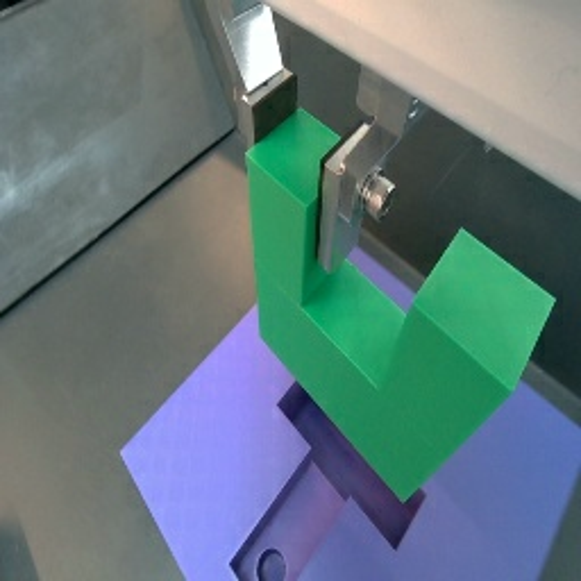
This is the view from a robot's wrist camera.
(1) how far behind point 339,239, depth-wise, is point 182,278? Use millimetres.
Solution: approximately 261 mm
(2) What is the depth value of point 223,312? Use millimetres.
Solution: approximately 369 mm
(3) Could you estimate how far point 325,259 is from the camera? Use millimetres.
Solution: approximately 139 mm
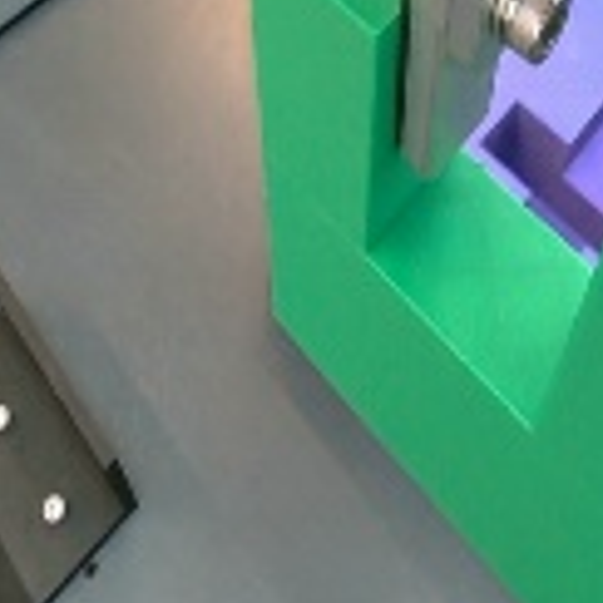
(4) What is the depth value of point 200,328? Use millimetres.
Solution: approximately 432 mm
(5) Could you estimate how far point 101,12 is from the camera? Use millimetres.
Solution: approximately 530 mm
